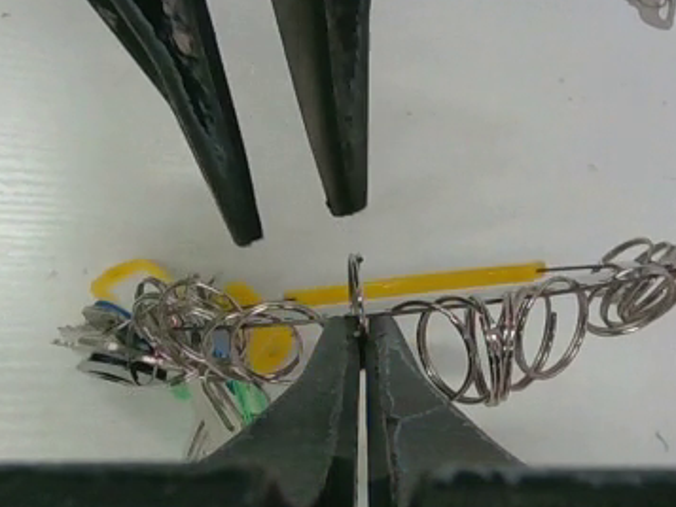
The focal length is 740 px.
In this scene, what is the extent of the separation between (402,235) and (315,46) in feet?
0.62

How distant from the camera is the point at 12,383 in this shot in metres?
0.25

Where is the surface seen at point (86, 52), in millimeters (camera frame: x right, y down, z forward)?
(-94, -76, 280)

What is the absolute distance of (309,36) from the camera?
0.370 feet

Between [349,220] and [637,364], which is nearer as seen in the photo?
[349,220]

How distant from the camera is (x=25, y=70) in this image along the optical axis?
0.27 metres

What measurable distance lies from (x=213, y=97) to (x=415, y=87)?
0.22 meters

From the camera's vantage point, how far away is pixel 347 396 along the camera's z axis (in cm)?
10.1

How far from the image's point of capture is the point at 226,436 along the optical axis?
10.38 inches

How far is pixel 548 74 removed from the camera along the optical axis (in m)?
0.33

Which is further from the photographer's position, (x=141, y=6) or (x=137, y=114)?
(x=137, y=114)

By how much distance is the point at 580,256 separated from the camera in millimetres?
318

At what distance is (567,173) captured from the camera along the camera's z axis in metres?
0.33

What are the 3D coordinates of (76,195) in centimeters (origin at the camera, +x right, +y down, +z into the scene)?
(-9.3, -2.1, 26.8)

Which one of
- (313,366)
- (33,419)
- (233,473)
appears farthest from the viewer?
(33,419)

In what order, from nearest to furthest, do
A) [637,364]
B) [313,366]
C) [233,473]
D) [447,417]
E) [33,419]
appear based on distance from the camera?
1. [233,473]
2. [447,417]
3. [313,366]
4. [33,419]
5. [637,364]

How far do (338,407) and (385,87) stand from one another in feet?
0.76

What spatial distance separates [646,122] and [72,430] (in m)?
0.28

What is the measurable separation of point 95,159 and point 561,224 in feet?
0.63

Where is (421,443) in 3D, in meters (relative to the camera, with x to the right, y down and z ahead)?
(0.009, 0.021, 0.083)

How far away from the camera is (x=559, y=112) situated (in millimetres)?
330

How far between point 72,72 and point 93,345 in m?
0.10

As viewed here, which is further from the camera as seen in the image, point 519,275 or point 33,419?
point 519,275
